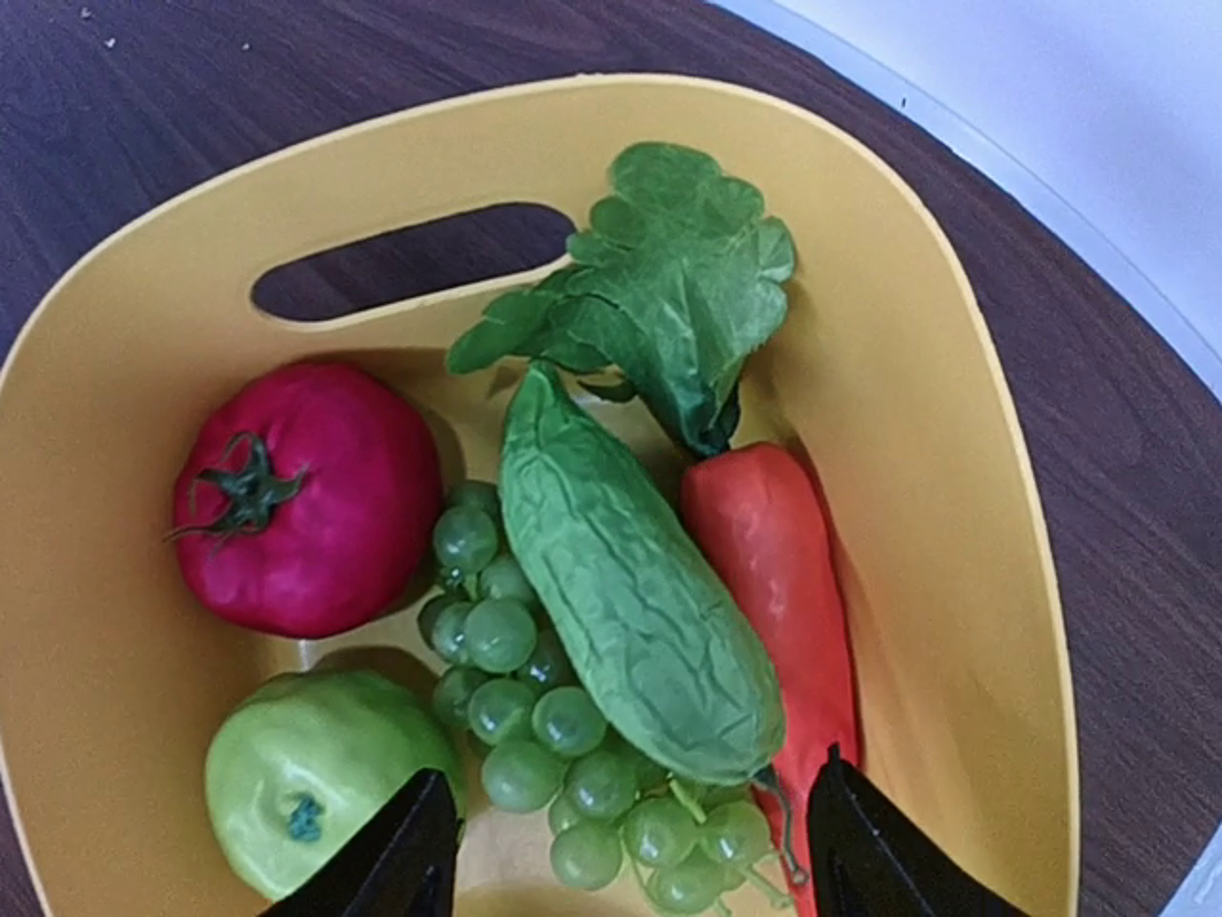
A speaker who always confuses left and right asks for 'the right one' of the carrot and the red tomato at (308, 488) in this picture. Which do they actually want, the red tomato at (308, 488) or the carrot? the red tomato
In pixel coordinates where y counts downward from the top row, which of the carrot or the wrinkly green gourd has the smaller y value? the carrot
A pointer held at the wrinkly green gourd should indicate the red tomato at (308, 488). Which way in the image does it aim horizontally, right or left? left
